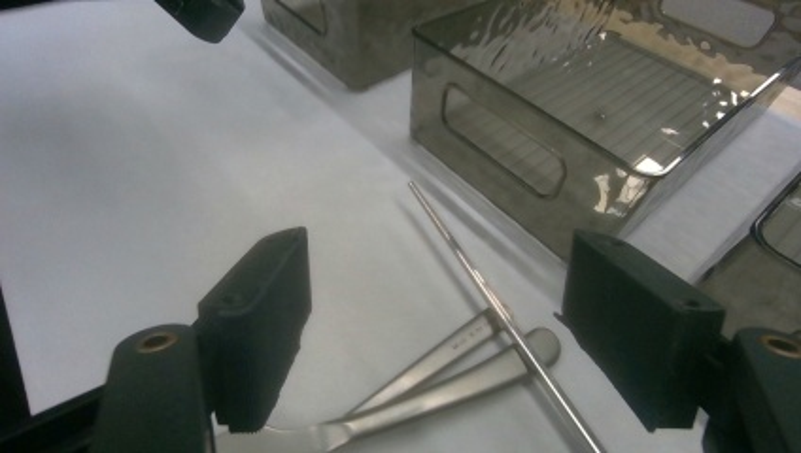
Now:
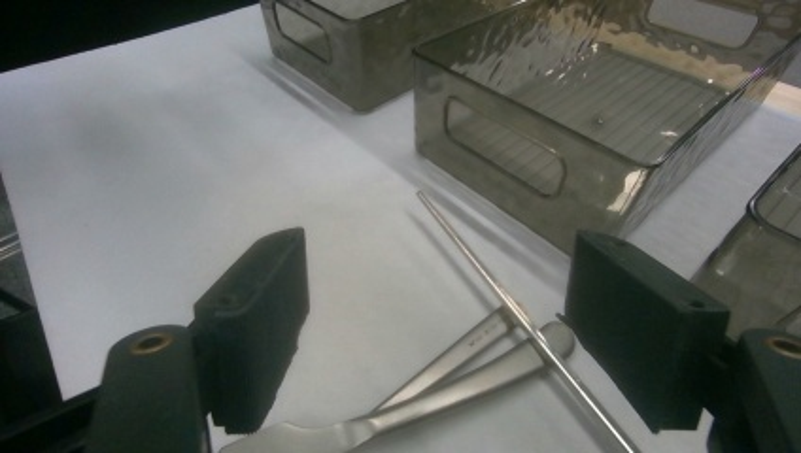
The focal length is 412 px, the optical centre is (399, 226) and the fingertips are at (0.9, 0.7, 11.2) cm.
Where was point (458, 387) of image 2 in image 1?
[438, 392]
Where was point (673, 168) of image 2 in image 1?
[676, 176]
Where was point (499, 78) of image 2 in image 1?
[502, 63]
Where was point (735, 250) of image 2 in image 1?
[734, 269]
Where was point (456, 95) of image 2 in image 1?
[455, 81]
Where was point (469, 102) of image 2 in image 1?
[468, 91]
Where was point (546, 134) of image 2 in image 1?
[547, 132]
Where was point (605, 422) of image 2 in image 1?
[583, 432]
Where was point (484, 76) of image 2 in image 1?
[486, 60]
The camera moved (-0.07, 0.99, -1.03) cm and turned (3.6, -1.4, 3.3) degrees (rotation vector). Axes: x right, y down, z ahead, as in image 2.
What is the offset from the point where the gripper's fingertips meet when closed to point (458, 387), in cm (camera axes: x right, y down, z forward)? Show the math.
In image 1: (438, 392)
Lens distortion: small
Corrected for the turn = (438, 392) rotated by (-3.6, 1.4, -3.3) degrees = (460, 421)
Shift in y = 421 − 387 = 34 px
Pixels from centre = 421 − 226 = 195 px
Depth = (focal length × move down − pixels from centre × move ahead) ÷ shift = (412 × 0.99 − 195 × (-1.03)) ÷ 34 = (407.88 − (-200.85)) ÷ 34 = 608.73 ÷ 34 = 17.9 cm
Right of the camera = (x − centre x) × depth ÷ focal length = (458 − 399) × 17.9 ÷ 412 = 2.6 cm
Down from the camera = (y − centre y) × depth ÷ focal length = (387 − 226) × 17.9 ÷ 412 = 7.0 cm
From the fingertips = (right, down, depth) − fingertips = (2.6, 7.0, 17.9) − (0.9, 0.7, 11.2) = (1.7, 6.3, 6.7) cm
Between the fingers? no
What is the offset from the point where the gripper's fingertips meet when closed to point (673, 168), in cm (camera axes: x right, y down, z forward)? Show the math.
In image 1: (676, 176)
Lens distortion: small
Corrected for the turn = (676, 176) rotated by (-3.6, 1.4, -3.3) degrees = (686, 185)
Shift in y = 185 − 168 = 17 px
Pixels from centre = 185 − 226 = -41 px
Depth = (focal length × move down − pixels from centre × move ahead) ÷ shift = (412 × 0.99 − (-41) × (-1.03)) ÷ 17 = (407.88 − 42.23) ÷ 17 = 365.65 ÷ 17 = 21.5 cm
Right of the camera = (x − centre x) × depth ÷ focal length = (673 − 399) × 21.5 ÷ 412 = 14.3 cm
Down from the camera = (y − centre y) × depth ÷ focal length = (168 − 226) × 21.5 ÷ 412 = -3.0 cm
From the fingertips = (right, down, depth) − fingertips = (14.3, -3.0, 21.5) − (0.9, 0.7, 11.2) = (13.4, -3.7, 10.3) cm
Between the fingers? no
